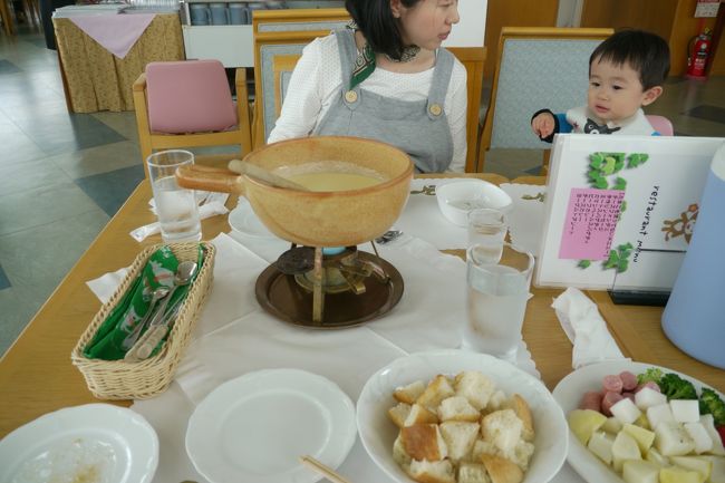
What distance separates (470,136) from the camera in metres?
1.98

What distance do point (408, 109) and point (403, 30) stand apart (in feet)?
0.71

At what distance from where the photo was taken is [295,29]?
7.20 ft

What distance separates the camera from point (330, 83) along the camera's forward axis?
1586mm

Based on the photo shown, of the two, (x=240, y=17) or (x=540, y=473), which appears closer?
(x=540, y=473)

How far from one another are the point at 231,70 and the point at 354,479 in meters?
4.67

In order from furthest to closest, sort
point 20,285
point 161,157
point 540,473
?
point 20,285
point 161,157
point 540,473

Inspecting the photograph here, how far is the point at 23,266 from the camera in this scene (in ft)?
8.01

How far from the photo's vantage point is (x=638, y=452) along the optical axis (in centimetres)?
55

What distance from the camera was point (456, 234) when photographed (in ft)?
3.50

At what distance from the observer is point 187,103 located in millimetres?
2727

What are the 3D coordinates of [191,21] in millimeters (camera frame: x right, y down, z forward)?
(-1338, -1718, 4285)

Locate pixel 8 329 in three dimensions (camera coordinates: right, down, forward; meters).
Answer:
(-1.31, 0.33, 2.04)

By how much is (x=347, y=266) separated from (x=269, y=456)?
33 centimetres

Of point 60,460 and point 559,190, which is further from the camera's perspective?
point 559,190

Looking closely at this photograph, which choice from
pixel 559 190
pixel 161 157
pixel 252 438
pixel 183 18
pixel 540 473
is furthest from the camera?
pixel 183 18

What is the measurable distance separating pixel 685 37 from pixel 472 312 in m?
6.21

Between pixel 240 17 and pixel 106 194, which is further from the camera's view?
pixel 240 17

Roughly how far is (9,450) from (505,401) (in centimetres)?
53

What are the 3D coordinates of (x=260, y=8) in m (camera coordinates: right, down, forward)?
(-0.81, -1.84, 4.33)

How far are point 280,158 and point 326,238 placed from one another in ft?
0.67

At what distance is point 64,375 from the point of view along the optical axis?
2.32 ft

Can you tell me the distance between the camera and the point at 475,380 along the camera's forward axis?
1.95 ft
